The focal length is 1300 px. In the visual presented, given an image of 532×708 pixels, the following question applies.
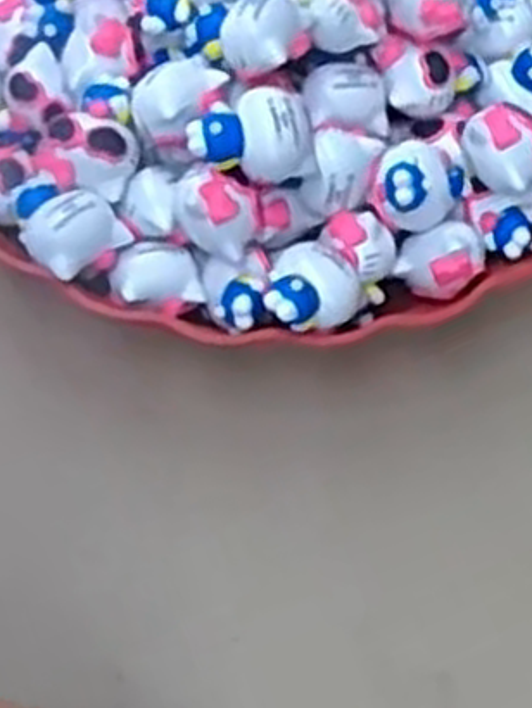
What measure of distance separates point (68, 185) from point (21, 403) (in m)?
0.07

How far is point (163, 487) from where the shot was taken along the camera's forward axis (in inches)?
15.52

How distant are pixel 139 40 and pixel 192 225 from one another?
0.06m

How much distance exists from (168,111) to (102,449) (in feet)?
0.35

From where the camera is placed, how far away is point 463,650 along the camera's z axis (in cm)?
37.5

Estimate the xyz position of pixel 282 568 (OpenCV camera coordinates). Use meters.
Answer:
(0.005, 0.062, 0.386)

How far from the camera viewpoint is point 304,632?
1.240ft

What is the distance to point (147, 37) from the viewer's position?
0.38 m

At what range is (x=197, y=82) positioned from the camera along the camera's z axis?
1.189ft

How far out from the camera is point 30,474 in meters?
0.40

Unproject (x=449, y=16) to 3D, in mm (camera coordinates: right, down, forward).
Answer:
(53, -97, 368)

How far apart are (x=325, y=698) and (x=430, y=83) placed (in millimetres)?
180

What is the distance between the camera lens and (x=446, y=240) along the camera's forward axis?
382 millimetres

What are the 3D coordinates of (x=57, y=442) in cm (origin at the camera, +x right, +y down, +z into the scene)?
(-6.2, 2.6, 39.8)

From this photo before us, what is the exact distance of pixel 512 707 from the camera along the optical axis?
368mm

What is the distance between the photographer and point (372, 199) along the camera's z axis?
37.6cm
